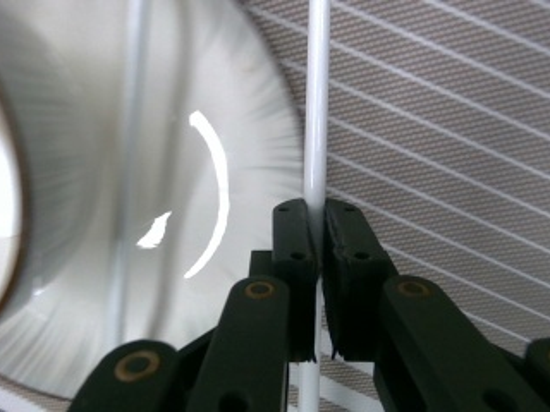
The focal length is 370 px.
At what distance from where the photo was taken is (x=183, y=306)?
0.553 feet

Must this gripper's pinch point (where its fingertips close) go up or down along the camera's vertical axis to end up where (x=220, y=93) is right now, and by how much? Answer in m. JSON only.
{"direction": "up", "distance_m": 0.050}

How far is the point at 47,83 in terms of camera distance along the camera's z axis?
99 millimetres

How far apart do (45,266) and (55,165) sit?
0.030 meters

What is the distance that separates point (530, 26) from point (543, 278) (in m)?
0.098

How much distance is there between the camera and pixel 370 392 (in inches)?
6.86

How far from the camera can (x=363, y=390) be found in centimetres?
17.4

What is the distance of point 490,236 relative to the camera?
14.8 centimetres

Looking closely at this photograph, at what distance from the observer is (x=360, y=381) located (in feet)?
0.569

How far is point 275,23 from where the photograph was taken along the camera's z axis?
0.142 metres

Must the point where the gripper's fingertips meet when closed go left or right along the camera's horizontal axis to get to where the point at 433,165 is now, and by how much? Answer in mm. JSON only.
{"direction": "right", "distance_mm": 50}

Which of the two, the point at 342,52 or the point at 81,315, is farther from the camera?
the point at 81,315

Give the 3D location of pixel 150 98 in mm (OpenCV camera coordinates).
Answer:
(-50, -43, 150)

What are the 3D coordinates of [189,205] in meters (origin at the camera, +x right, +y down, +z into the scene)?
(-0.036, 0.000, 0.158)

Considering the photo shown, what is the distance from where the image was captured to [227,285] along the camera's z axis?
6.33 inches

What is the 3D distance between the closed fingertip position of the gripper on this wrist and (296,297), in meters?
0.039

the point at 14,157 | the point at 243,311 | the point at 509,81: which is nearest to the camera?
the point at 243,311

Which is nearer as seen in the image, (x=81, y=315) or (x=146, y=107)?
(x=146, y=107)

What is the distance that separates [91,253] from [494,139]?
0.176 metres

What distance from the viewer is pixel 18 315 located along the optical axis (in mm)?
174

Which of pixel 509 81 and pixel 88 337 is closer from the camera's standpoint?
pixel 509 81

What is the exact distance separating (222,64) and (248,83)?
0.043ft

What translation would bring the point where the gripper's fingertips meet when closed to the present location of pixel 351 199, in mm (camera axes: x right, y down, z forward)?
(19, -10, 40)

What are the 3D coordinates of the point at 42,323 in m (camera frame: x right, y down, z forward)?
(-0.108, 0.055, 0.175)

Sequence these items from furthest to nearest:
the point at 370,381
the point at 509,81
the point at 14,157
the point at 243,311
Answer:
the point at 370,381 > the point at 509,81 > the point at 14,157 > the point at 243,311

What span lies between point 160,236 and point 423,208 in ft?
0.367
